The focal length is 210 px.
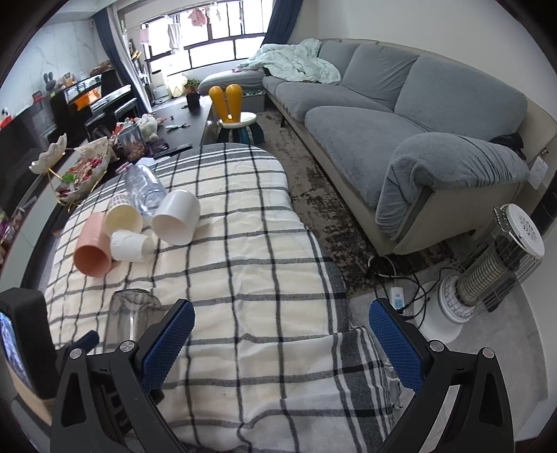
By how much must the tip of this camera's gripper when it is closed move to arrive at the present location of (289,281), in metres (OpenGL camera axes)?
(0.008, -0.015, -0.134)

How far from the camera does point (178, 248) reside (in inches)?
11.83

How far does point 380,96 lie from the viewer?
108.4 centimetres

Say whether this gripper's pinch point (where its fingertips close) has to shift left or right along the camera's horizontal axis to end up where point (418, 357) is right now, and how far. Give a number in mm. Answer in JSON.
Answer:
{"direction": "right", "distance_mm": 49}

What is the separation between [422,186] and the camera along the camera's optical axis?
1.279ft

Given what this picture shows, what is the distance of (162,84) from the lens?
300.6 cm

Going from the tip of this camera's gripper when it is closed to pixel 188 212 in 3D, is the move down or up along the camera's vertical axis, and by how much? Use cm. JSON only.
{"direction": "up", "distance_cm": 7.5}

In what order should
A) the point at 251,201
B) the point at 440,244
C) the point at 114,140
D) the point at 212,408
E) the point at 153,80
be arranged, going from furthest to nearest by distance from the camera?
the point at 153,80
the point at 440,244
the point at 114,140
the point at 251,201
the point at 212,408

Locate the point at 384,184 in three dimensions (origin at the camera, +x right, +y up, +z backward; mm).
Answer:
(251, 134, -472)

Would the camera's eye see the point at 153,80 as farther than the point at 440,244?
Yes

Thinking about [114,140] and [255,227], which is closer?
[255,227]

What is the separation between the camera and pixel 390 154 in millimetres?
593

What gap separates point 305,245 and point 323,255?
0.096ft

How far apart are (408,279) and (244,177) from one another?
758 mm

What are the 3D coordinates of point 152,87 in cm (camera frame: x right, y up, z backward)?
(-265.0, 311.3, -296.4)

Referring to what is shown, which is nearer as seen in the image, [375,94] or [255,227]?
[255,227]

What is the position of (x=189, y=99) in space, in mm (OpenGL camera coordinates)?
(-599, 904, -1075)

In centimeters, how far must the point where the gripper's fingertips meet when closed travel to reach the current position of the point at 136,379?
9.6

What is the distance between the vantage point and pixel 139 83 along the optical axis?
201.4 centimetres

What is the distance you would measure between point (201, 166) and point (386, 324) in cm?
46.5

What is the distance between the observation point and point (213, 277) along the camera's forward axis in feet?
0.882

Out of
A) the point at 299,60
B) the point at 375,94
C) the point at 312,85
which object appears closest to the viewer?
the point at 375,94

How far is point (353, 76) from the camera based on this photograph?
126.0 cm

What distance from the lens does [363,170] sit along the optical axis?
600 mm

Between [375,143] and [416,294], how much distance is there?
0.595 metres

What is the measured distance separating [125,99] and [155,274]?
3.172 metres

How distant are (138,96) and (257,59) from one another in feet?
5.851
